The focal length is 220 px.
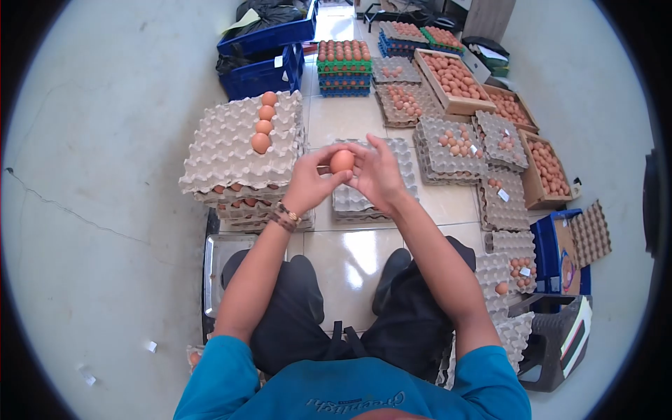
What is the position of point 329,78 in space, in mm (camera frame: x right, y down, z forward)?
(-9, -676, 1024)

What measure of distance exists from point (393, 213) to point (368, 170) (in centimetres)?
9.0

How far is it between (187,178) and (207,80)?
0.566m

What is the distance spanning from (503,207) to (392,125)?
2.249 feet

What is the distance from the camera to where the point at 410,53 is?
1.185 metres

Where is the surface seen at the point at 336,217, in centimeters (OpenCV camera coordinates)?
(1.8, 5.5, 83.3)

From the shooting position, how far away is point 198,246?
711 millimetres

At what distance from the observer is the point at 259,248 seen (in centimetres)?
31.5

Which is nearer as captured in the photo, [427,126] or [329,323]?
[329,323]

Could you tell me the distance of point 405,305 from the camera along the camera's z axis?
36.9 cm

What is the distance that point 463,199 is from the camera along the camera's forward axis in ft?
2.897

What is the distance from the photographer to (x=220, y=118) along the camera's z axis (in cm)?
52.9

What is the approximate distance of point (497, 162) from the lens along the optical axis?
0.851 m

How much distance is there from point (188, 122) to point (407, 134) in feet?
3.291

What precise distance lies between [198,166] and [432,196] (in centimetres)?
89.0

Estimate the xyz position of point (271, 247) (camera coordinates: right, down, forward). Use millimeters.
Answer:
(-93, 68, 320)

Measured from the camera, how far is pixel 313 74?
4.016ft

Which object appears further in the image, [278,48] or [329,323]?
[278,48]

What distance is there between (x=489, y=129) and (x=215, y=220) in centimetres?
136.5

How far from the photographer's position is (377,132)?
1040mm

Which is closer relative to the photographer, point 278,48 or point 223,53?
point 223,53
